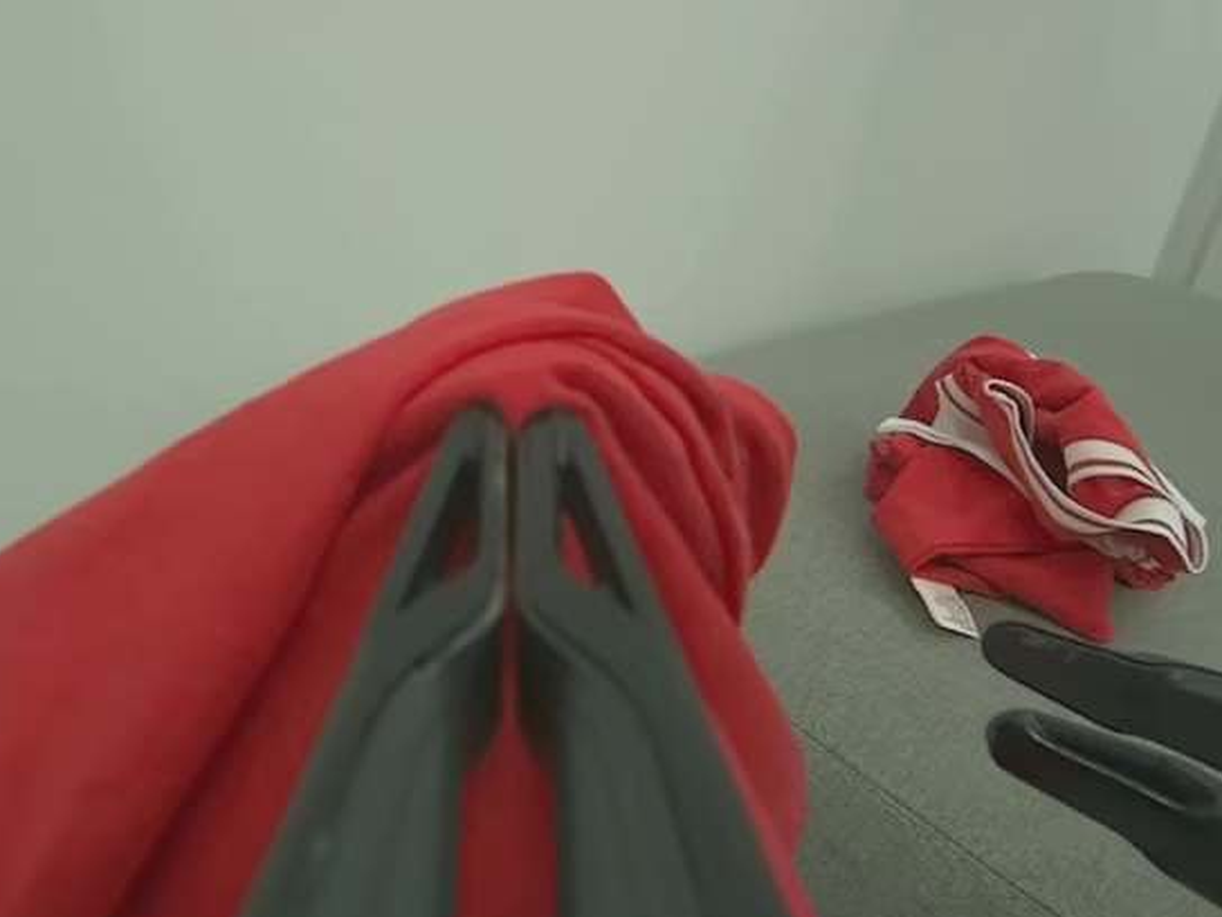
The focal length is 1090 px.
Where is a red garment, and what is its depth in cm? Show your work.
Position in the image: (1027, 506)
Edge pixels: (927, 581), (1123, 424)
Apparent size = √((1123 - 927)² + (581 - 424)²) = 251 px
True size ≈ 11.4 cm
Distance = focal length × true size / apparent size = 1090 × 11.4 / 251 = 49.5 cm
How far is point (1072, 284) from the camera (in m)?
1.095
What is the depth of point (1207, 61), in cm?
135.7
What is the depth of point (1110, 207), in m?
1.373
